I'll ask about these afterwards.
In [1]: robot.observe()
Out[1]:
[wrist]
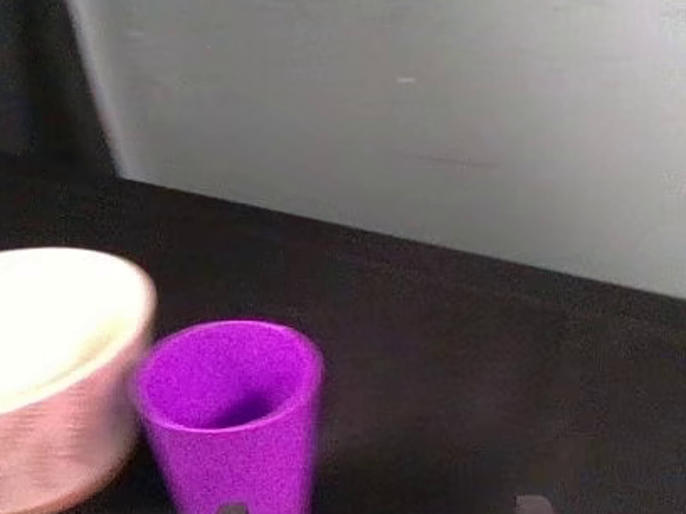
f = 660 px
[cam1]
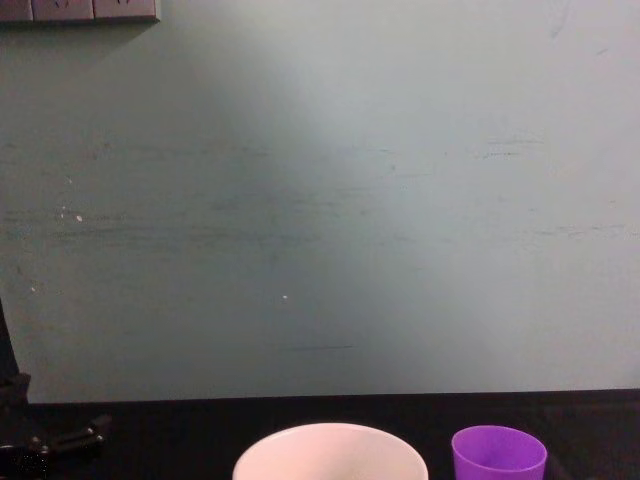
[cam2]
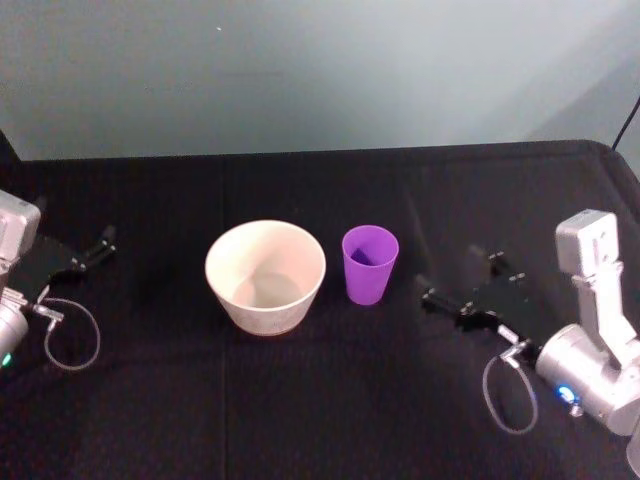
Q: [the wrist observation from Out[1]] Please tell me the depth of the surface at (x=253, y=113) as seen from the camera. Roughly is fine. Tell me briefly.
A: It's about 89 centimetres away.
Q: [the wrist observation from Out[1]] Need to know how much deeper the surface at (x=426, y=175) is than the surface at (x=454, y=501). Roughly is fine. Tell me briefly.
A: Around 52 centimetres, I think.
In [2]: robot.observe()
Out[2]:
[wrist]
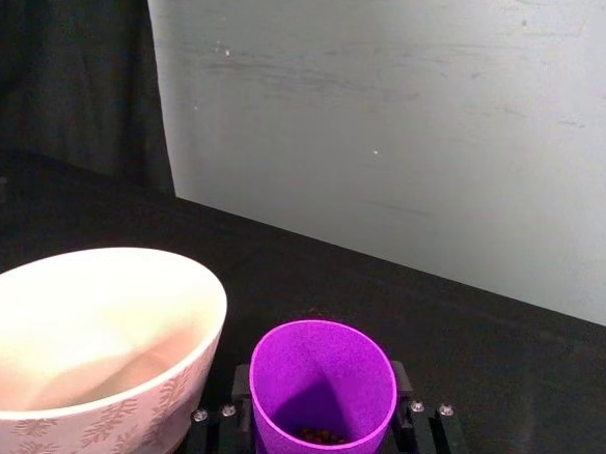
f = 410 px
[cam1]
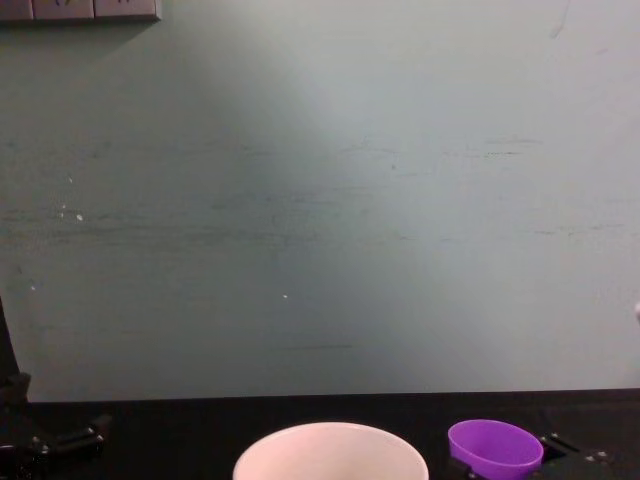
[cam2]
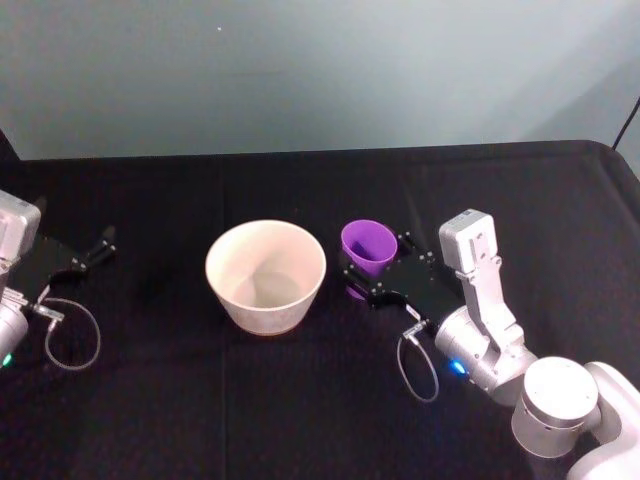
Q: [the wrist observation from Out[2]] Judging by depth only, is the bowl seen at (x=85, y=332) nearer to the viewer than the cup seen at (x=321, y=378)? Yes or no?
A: No
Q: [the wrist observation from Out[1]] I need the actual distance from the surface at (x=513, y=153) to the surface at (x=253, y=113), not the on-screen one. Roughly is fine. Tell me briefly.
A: I'd say 35 centimetres.
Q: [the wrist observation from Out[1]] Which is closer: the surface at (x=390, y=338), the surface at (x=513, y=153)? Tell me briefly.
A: The closer one is the surface at (x=390, y=338).
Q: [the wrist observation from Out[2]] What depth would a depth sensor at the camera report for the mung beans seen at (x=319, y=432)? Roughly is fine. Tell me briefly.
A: That's 17 centimetres.
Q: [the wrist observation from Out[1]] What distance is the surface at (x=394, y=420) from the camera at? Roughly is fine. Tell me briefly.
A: 33 centimetres from the camera.
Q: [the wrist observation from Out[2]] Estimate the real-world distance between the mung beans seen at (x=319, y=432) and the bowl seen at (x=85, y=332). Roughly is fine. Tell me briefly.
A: 16 centimetres
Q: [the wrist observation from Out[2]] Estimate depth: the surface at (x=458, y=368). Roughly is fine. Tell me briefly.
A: It's about 29 centimetres away.
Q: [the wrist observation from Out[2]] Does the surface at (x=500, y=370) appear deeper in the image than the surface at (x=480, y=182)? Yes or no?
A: No
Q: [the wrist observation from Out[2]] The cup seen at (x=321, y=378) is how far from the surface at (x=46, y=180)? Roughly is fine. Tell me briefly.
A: approx 58 centimetres
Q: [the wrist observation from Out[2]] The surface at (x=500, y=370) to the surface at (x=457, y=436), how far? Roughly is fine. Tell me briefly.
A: 19 centimetres
